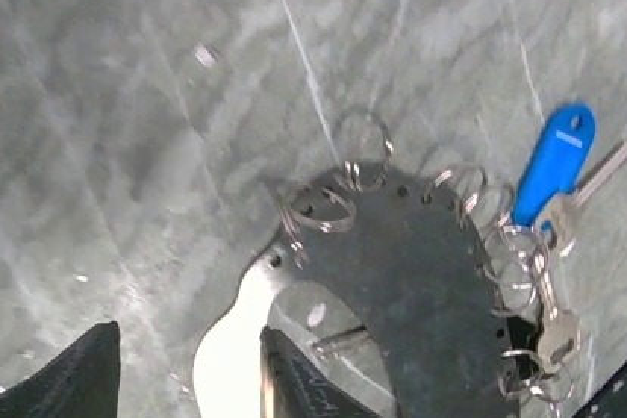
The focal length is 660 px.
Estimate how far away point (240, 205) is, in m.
0.207
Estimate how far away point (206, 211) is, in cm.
20.4
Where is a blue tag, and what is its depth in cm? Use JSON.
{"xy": [568, 135], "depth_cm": 23.4}
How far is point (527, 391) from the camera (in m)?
0.268
